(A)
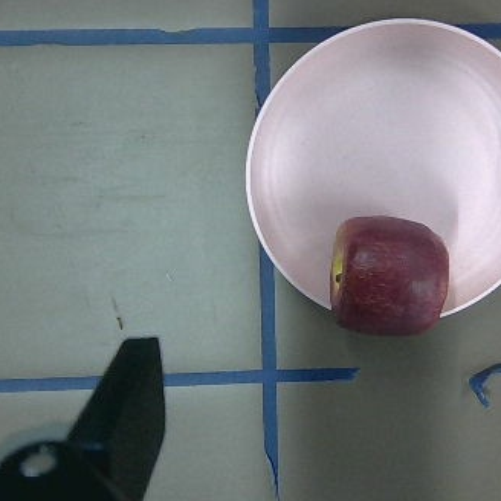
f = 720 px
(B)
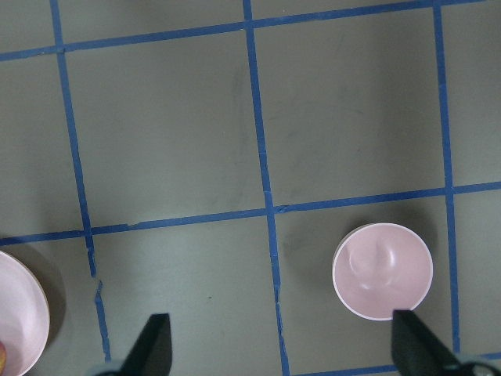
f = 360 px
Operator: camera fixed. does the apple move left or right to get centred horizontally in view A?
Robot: Left
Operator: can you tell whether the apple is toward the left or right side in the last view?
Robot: Left
